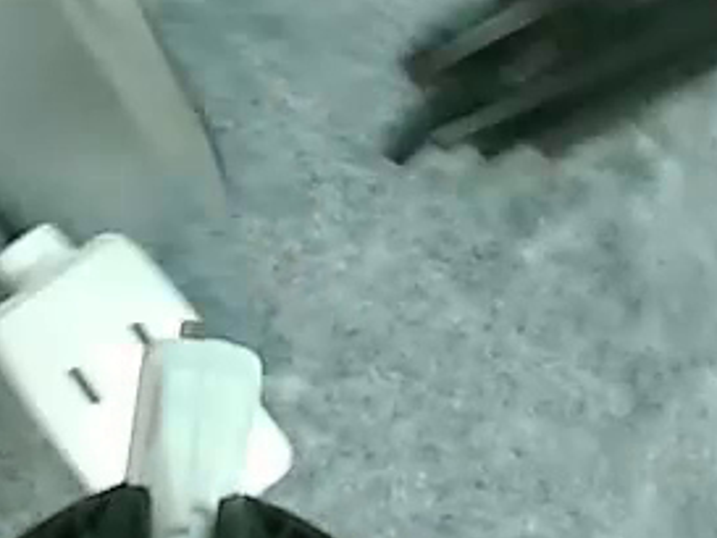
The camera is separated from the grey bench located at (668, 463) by 21.8 centimetres.
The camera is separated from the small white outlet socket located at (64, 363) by 18.3 centimetres.
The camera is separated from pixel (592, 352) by 21.8 centimetres.
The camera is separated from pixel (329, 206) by 21.2 centimetres.
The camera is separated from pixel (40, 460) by 20.0 centimetres.
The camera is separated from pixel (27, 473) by 19.9 centimetres.
